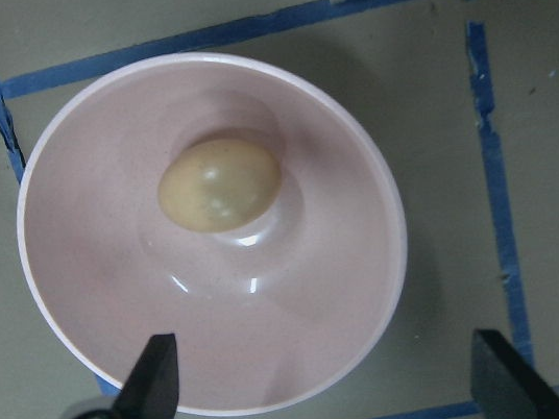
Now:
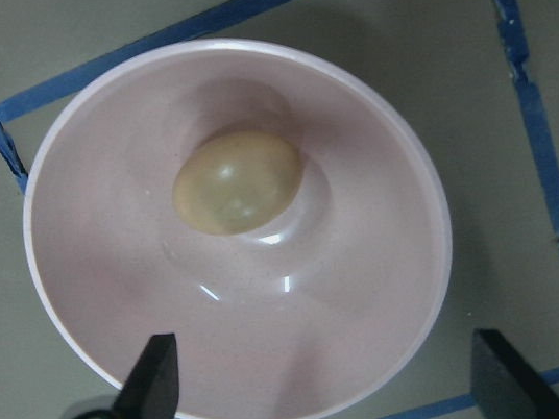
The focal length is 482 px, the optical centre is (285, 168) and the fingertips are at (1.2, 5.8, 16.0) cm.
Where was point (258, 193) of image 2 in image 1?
[239, 197]
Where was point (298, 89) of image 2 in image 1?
[288, 107]
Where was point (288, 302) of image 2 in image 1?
[251, 303]
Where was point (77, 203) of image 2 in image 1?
[69, 184]
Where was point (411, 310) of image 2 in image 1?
[364, 321]
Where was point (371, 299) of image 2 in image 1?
[329, 308]
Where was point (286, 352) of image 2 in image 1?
[243, 349]
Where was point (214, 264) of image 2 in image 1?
[187, 258]
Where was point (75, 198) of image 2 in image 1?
[68, 179]
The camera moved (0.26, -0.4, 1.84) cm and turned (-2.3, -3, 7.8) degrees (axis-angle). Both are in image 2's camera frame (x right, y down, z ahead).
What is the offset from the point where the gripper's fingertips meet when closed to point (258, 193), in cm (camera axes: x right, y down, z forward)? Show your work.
Match in image 1: (239, 197)
Lens distortion: small
Corrected for the turn = (239, 197) rotated by (2.3, 3, -7.8) degrees = (267, 182)
Parallax in y = 182 − 193 = -11 px
Pixels from centre = 182 − 168 = 14 px
Depth = (focal length × move down − pixels from centre × move ahead) / parallax = (482 × (-0.4) − 14 × 1.84) / (-11) = (-192.8 − 25.76) / (-11) = -218.56 / (-11) = 19.9 cm
Right of the camera = (x − centre x) × depth / focal length = (258 − 285) × 19.9 / 482 = -1.1 cm
Down from the camera = (y − centre y) × depth / focal length = (193 − 168) × 19.9 / 482 = 1.0 cm
From the fingertips = (right, down, depth) − fingertips = (-1.1, 1.0, 19.9) − (1.2, 5.8, 16.0) = (-2.3, -4.8, 3.9) cm
Between the fingers? no
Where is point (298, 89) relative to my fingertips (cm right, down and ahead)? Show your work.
Match in image 1: (288, 107)
Lens distortion: small
Corrected for the turn = (288, 107) rotated by (2.3, 3, -7.8) degrees = (304, 86)
Parallax in x = 304 − 298 = 6 px, too small to triangulate
Depth by eye ≈ 18.5 cm
Right of the camera = (x − centre x) × depth / focal length = (298 − 285) × 18.5 / 482 = 0.5 cm
Down from the camera = (y − centre y) × depth / focal length = (89 − 168) × 18.5 / 482 = -3.0 cm
From the fingertips = (right, down, depth) − fingertips = (0.5, -3.0, 18.5) − (1.2, 5.8, 16.0) = (-0.7, -8.8, 2.5) cm
Between the fingers? no
